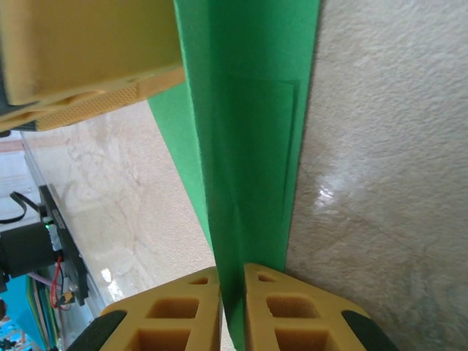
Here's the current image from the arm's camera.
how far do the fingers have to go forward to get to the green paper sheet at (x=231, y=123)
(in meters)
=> 0.014 m
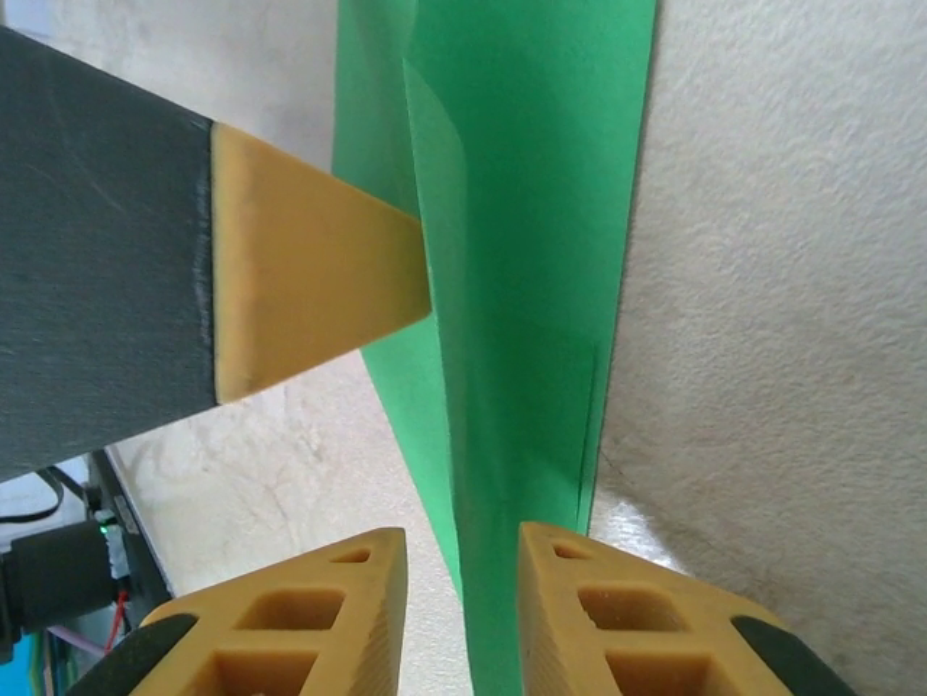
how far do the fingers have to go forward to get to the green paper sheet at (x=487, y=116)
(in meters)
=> 0.055 m
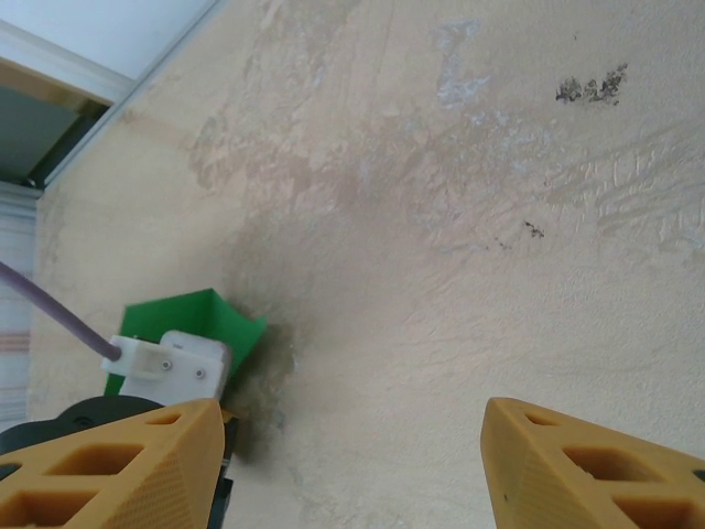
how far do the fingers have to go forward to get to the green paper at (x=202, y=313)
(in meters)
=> 0.218 m
